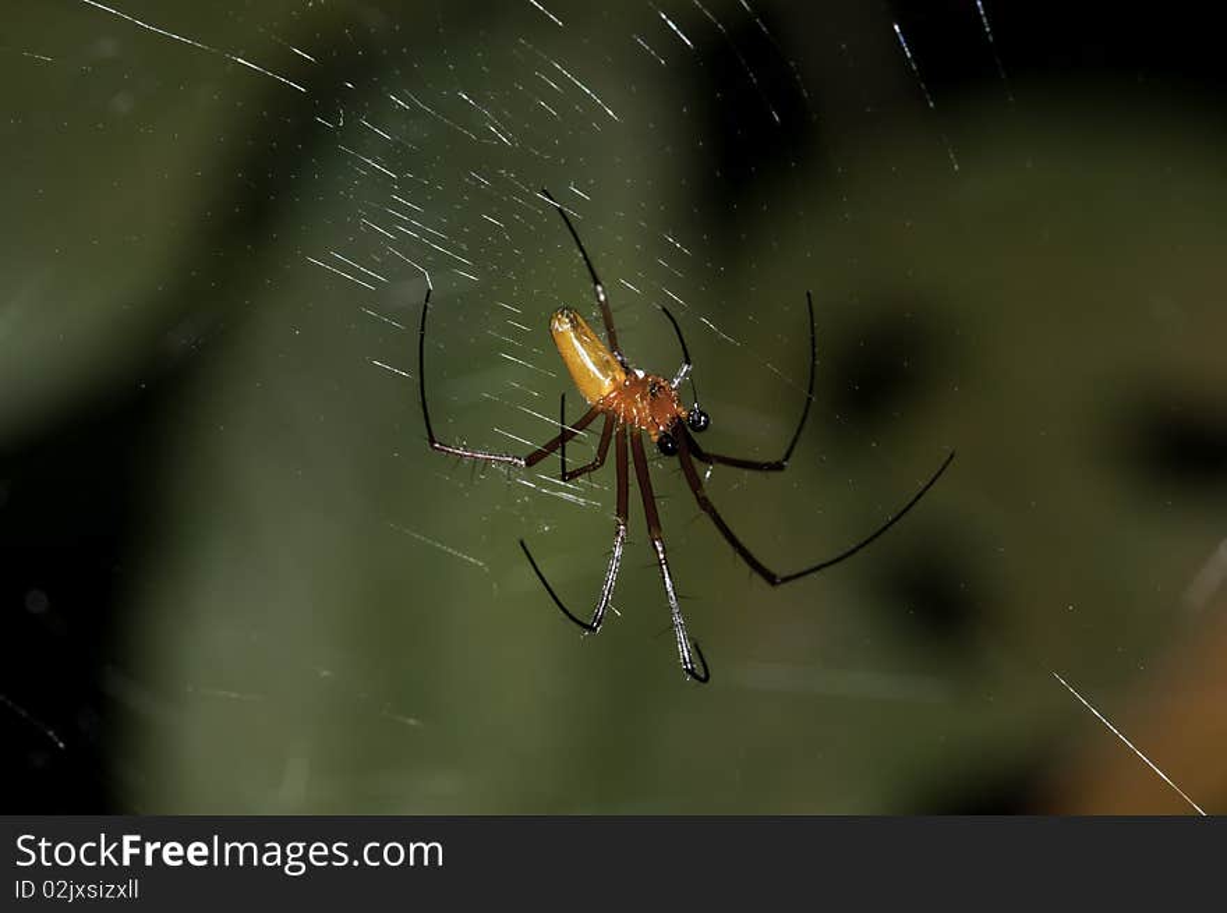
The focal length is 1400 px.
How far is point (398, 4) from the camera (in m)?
0.041
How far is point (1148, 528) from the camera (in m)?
0.048
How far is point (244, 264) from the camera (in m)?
0.042
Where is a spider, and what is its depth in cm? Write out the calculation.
Location: (623, 432)
Edges: (427, 290), (795, 579)
Size in the image = sqrt((795 - 427)^2 + (579 - 290)^2) = 468 px
Physical size ≈ 1.6 cm
Distance from the camera = focal length * physical size / size in the image = 1400 * 1.6 / 468 = 4.8 cm
